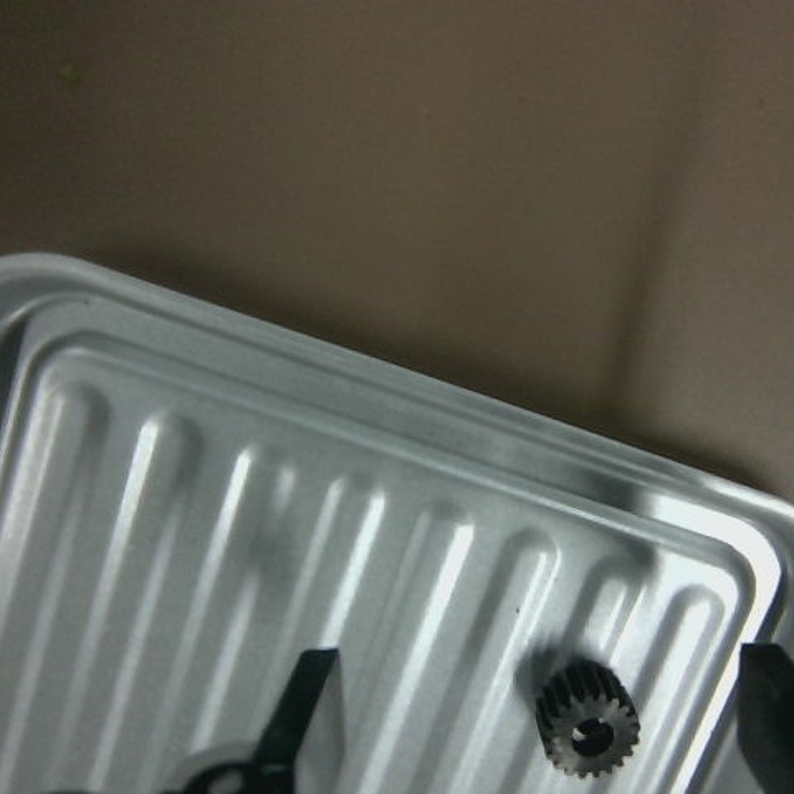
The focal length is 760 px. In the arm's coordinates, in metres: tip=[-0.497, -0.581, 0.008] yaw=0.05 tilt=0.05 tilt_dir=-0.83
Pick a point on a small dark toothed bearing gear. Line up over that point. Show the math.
Small dark toothed bearing gear: pixel (584, 710)
Where the gripper would land: (532, 652)
Error right in the picture ≈ 0.010 m
Error up in the picture ≈ -0.007 m
Picture right, in the arm's axes = (cos(yaw), sin(yaw)) = (cos(0.05), sin(0.05)) = (0.999, 0.050)
Picture up, in the arm's axes = (-sin(yaw), cos(yaw)) = (-0.050, 0.999)
Move = error right * picture right + error up * picture up = 0.010 * (0.999, 0.050) + (-0.007) * (-0.050, 0.999) = (0.010, -0.006) m
New position = tip + move = (-0.497, -0.581) + (0.010, -0.006) = (-0.487, -0.587) m
Distance to move = sqrt(0.010^2 + (-0.006)^2) = 0.012 m
Lined up already (within 0.02 m)? 0.012 < 0.02, so yes
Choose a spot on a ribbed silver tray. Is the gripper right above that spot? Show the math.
Ribbed silver tray: pixel (199, 492)
Where the gripper would land: (532, 652)
Error right in the picture ≈ -0.070 m
Error up in the picture ≈ 0.040 m
Picture right, in the arm's axes = (cos(yaw), sin(yaw)) = (cos(0.05), sin(0.05)) = (0.999, 0.050)
Picture up, in the arm's axes = (-sin(yaw), cos(yaw)) = (-0.050, 0.999)
Move = error right * picture right + error up * picture up = -0.070 * (0.999, 0.050) + 0.040 * (-0.050, 0.999) = (-0.072, 0.036) m
New position = tip + move = (-0.497, -0.581) + (-0.072, 0.036) = (-0.569, -0.545) m
Distance to move = sqrt((-0.072)^2 + 0.036^2) = 0.080 m
Lined up (within 0.02 m)? 0.080 >= 0.02, so no
